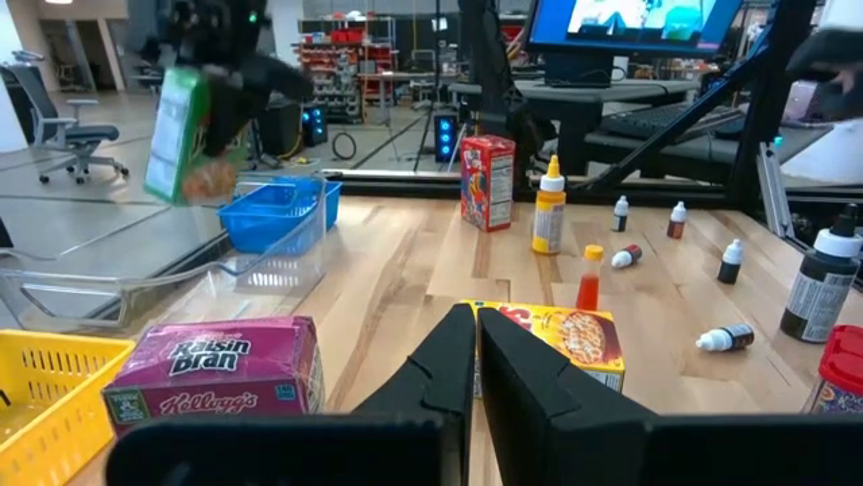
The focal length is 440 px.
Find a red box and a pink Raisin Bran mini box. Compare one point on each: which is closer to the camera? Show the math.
Red box: pixel (487, 150), depth ≈ 60.0 cm
Pink Raisin Bran mini box: pixel (237, 366), depth ≈ 17.7 cm
Comparison: 17.7 < 60.0
Closer to the camera: pink Raisin Bran mini box
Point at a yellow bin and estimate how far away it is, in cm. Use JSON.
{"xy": [58, 366], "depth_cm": 32.9}
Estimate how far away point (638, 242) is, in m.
0.588
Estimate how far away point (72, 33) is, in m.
3.774
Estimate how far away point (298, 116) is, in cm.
350.3
